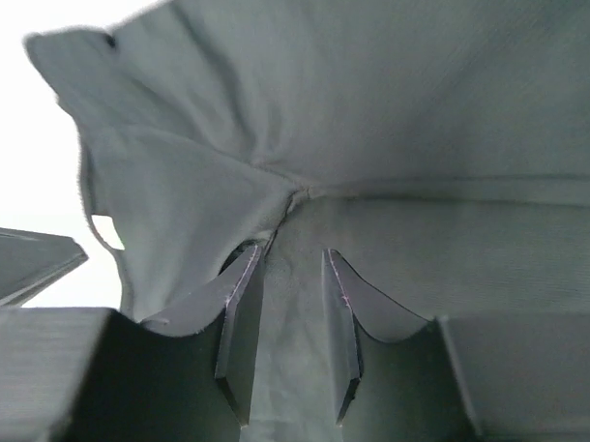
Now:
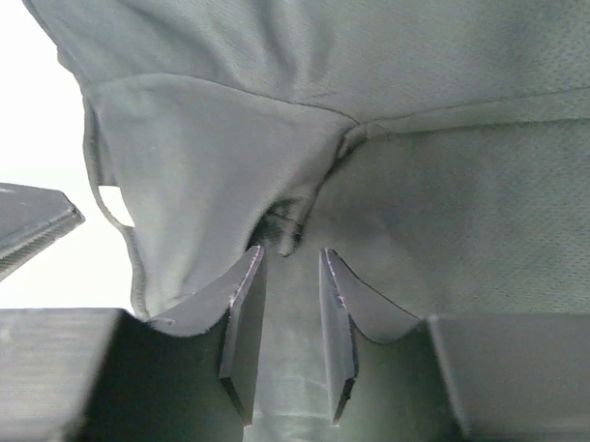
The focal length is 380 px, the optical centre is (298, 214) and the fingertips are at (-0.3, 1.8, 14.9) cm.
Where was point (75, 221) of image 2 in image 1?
[81, 260]
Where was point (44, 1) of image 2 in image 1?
[49, 62]
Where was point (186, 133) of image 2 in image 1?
[168, 177]
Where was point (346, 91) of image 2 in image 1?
[293, 161]
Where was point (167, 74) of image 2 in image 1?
[153, 129]
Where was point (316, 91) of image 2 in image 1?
[271, 158]
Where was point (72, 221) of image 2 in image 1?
[78, 262]
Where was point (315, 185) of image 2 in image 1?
[272, 231]
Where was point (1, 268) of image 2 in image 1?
[20, 300]
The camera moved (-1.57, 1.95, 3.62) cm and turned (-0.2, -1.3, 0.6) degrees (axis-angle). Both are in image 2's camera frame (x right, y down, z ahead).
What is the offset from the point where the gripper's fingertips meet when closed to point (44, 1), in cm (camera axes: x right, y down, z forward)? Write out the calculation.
Match in image 1: (49, 62)
Lens distortion: small
Corrected for the turn = (49, 62) rotated by (0.2, 1.3, -0.6) degrees = (59, 65)
Parallax in y = 65 - 1 = 64 px
Pixels from centre = 65 - 214 = -149 px
Depth = (focal length · move down - pixels from centre · move ahead) / parallax = (380 · 1.95 - (-149) · 3.62) / 64 = (741 - (-539.38)) / 64 = 1280.38 / 64 = 20.0 cm
Right of the camera ≈ -13.6 cm
Down from the camera ≈ -11.3 cm
Offset = (right, down, depth) - fingertips = (-13.6, -11.3, 20.0) - (-0.3, 1.8, 14.9) = (-13.3, -13.1, 5.1) cm
Between the fingers? no
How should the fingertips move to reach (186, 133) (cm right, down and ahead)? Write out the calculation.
Match in image 1: (168, 177)
Lens distortion: small
Corrected for the turn = (168, 177) rotated by (0.2, 1.3, -0.6) degrees = (177, 177)
Parallax in y = 177 - 133 = 44 px
Pixels from centre = 177 - 214 = -37 px
Depth = (focal length · move down - pixels from centre · move ahead) / parallax = (380 · 1.95 - (-37) · 3.62) / 44 = (741 - (-133.94)) / 44 = 874.94 / 44 = 19.9 cm
Right of the camera = (x - centre x) · depth / focal length = (186 - 298) · 19.9 / 380 = -5.9 cm
Down from the camera = (y - centre y) · depth / focal length = (133 - 214) · 19.9 / 380 = -4.2 cm
Offset = (right, down, depth) - fingertips = (-5.9, -4.2, 19.9) - (-0.3, 1.8, 14.9) = (-5.6, -6.0, 5.0) cm
Between the fingers? no
